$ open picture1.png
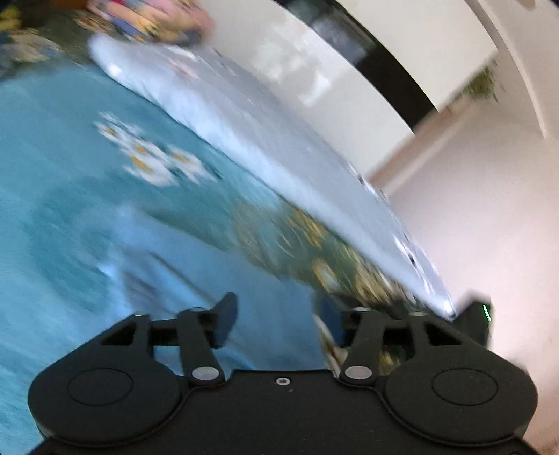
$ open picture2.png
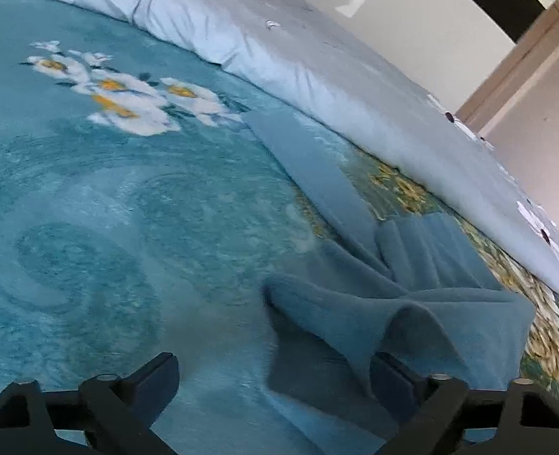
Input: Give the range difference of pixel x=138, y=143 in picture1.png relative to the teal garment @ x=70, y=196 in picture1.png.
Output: 143 millimeters
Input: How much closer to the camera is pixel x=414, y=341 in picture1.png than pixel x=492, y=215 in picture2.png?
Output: 489 millimeters
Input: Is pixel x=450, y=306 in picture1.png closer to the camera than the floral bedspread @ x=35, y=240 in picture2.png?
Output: No
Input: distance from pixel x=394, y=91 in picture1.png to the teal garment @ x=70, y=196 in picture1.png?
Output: 1967 millimeters
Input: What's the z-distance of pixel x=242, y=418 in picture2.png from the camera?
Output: 156 millimeters
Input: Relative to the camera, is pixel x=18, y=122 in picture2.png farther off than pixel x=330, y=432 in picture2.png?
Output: Yes
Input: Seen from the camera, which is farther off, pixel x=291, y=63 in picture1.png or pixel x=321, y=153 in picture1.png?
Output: Pixel x=291, y=63 in picture1.png
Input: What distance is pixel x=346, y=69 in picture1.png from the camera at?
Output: 1500 millimeters
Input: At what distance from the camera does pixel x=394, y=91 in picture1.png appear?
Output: 1562 millimeters
